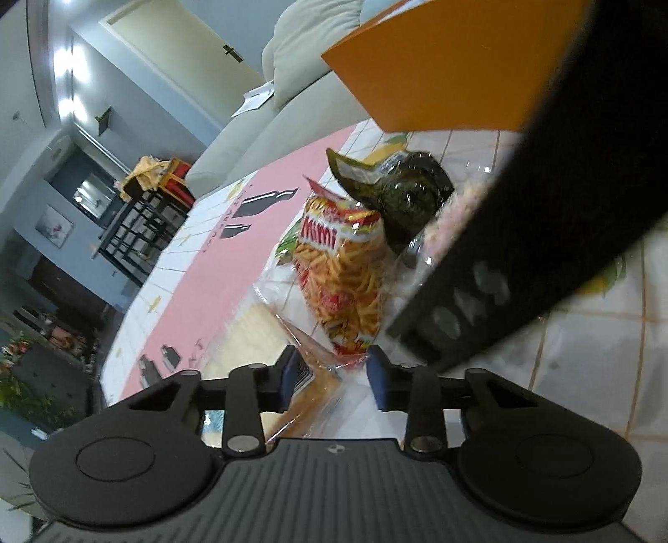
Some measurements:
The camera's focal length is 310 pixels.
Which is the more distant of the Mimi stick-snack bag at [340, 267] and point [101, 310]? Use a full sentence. Comparing the Mimi stick-snack bag at [340, 267] with point [101, 310], the object at greater depth is point [101, 310].
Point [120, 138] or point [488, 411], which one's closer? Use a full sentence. Depth-wise, of point [488, 411] and point [120, 138], the nearer is point [488, 411].
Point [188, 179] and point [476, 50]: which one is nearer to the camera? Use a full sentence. For point [188, 179] versus point [476, 50], closer to the camera is point [476, 50].
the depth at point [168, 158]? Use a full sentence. Point [168, 158] has a depth from the camera of 2.675 m.
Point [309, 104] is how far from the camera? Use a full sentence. The z-distance from the camera to point [309, 104] is 0.695 m.
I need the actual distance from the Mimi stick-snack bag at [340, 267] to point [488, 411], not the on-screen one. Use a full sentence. The Euclidean distance from the Mimi stick-snack bag at [340, 267] to point [488, 411] measures 0.101 m.
